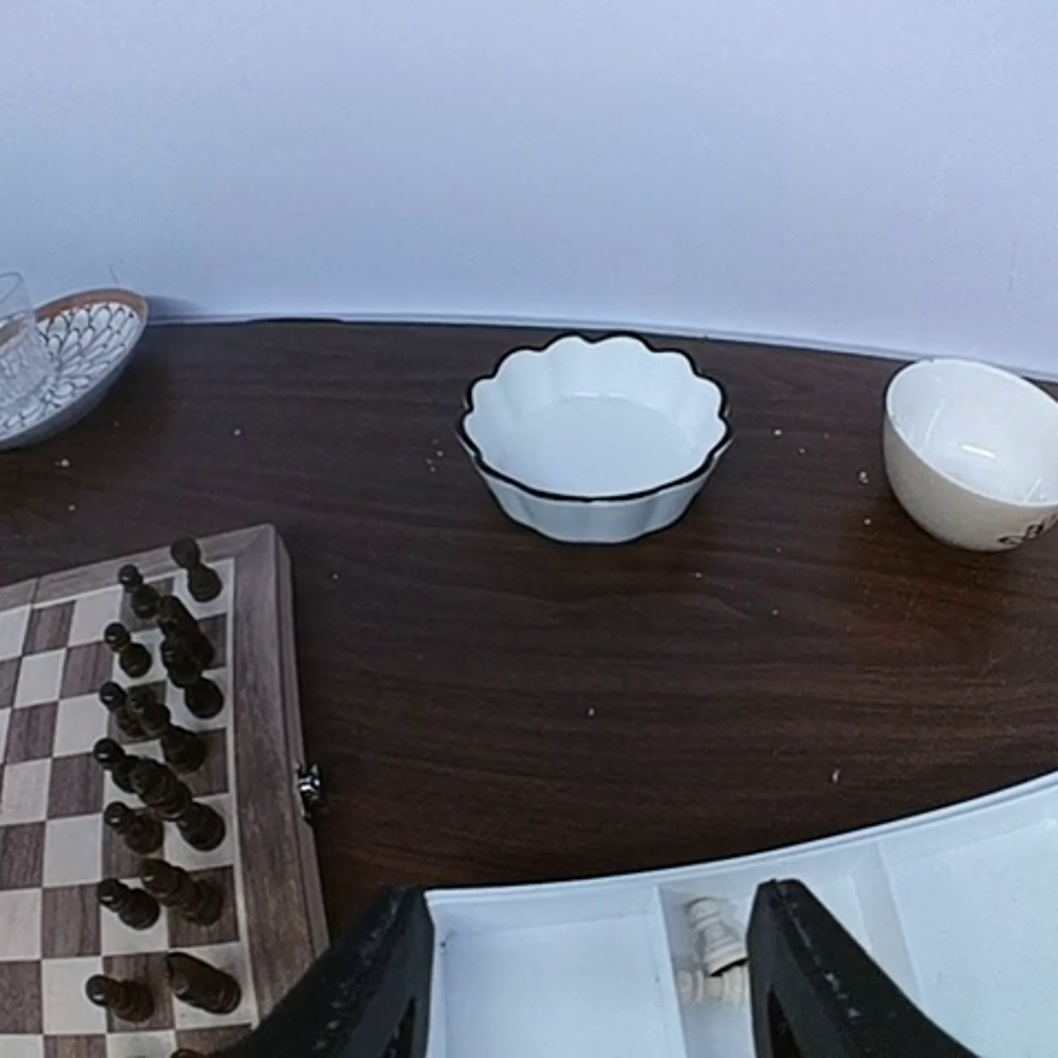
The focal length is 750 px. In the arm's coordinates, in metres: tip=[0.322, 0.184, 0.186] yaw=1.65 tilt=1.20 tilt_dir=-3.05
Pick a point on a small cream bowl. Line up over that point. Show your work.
Small cream bowl: pixel (986, 450)
Where the gripper would land: (613, 1038)
Error right in the picture ≈ 0.223 m
Error up in the picture ≈ 0.273 m
Picture right, in the arm's axes = (cos(yaw), sin(yaw)) = (cos(1.65), sin(1.65)) = (-0.079, 0.997)
Picture up, in the arm's axes = (-sin(yaw), cos(yaw)) = (-0.997, -0.079)
Move = error right × picture right + error up × picture up = 0.223 × (-0.079, 0.997) + 0.273 × (-0.997, -0.079) = (-0.290, 0.201) m
Target = tip + move = (0.322, 0.184) + (-0.290, 0.201) = (0.032, 0.385) m
Distance to move = √((-0.290)² + 0.201²) = 0.353 m
Lined up before moving (within 0.02 m)? 0.353 ≥ 0.02, so no
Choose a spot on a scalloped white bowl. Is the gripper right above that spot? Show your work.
Scalloped white bowl: pixel (596, 435)
Where the gripper would land: (613, 1038)
Error right in the picture ≈ -0.001 m
Error up in the picture ≈ 0.306 m
Picture right, in the arm's axes = (cos(yaw), sin(yaw)) = (cos(1.65), sin(1.65)) = (-0.079, 0.997)
Picture up, in the arm's axes = (-sin(yaw), cos(yaw)) = (-0.997, -0.079)
Move = error right × picture right + error up × picture up = -0.001 × (-0.079, 0.997) + 0.306 × (-0.997, -0.079) = (-0.305, -0.025) m
Target = tip + move = (0.322, 0.184) + (-0.305, -0.025) = (0.017, 0.159) m
Distance to move = √((-0.305)² + (-0.025)²) = 0.306 m
Lined up (within 0.02 m)? 0.306 ≥ 0.02, so no
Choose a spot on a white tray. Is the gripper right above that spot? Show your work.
White tray: pixel (1010, 882)
Where the gripper would land: (613, 1038)
Error right in the picture ≈ 0.162 m
Error up in the picture ≈ 0.041 m
Picture right, in the arm's axes = (cos(yaw), sin(yaw)) = (cos(1.65), sin(1.65)) = (-0.079, 0.997)
Picture up, in the arm's axes = (-sin(yaw), cos(yaw)) = (-0.997, -0.079)
Move = error right × picture right + error up × picture up = 0.162 × (-0.079, 0.997) + 0.041 × (-0.997, -0.079) = (-0.054, 0.158) m
Target = tip + move = (0.322, 0.184) + (-0.054, 0.158) = (0.268, 0.342) m
Distance to move = √((-0.054)² + 0.158²) = 0.167 m
Lined up (within 0.02 m)? 0.167 ≥ 0.02, so no
